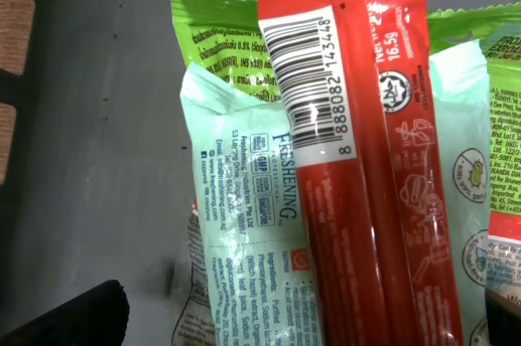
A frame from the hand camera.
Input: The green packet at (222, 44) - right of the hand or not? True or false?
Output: False
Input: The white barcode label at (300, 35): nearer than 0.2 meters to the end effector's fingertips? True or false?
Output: True
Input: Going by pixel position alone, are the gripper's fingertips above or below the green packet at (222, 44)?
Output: Below
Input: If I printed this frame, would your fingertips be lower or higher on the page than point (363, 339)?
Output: Higher
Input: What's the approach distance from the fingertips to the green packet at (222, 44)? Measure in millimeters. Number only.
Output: 43
